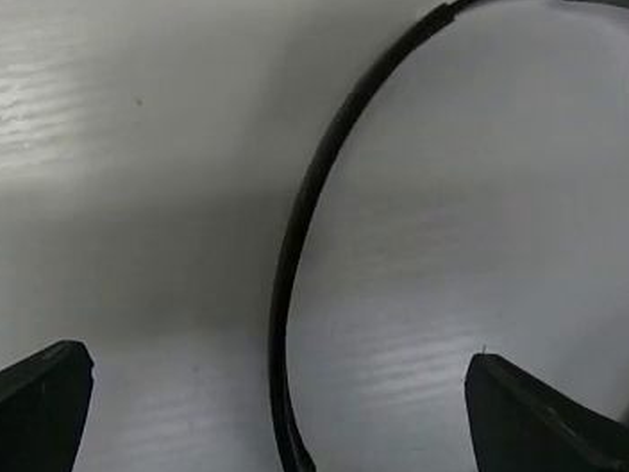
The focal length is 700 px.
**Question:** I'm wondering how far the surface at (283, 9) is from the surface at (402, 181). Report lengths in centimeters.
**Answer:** Roughly 5.4 centimeters

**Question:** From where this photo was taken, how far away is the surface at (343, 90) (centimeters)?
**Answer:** Roughly 18.6 centimeters

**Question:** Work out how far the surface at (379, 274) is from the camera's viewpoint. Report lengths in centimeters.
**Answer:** Roughly 19.7 centimeters

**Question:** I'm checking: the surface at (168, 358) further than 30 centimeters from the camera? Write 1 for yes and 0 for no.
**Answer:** 0

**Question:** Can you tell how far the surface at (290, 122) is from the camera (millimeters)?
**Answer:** Roughly 184 millimeters

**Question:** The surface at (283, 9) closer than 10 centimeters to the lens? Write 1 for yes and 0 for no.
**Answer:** 0

